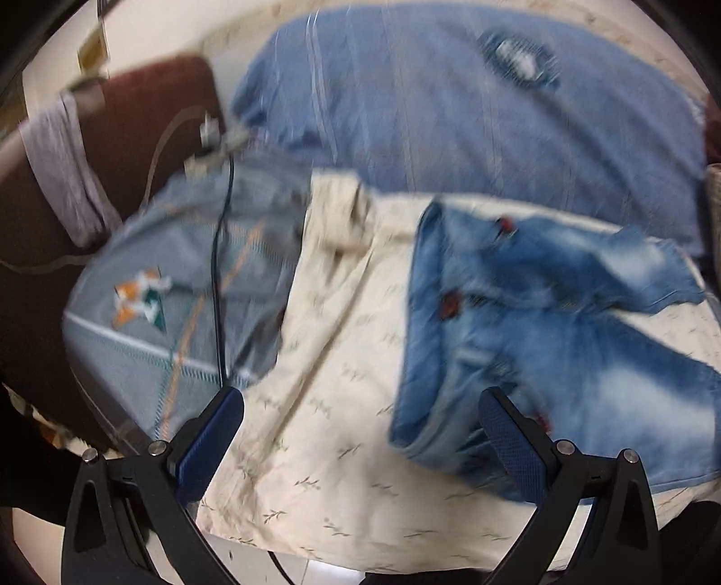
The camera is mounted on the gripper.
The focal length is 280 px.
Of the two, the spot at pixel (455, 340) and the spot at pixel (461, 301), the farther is the spot at pixel (461, 301).
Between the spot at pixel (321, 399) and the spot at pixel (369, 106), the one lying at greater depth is the spot at pixel (369, 106).
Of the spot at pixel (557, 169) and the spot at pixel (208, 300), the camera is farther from the spot at pixel (557, 169).
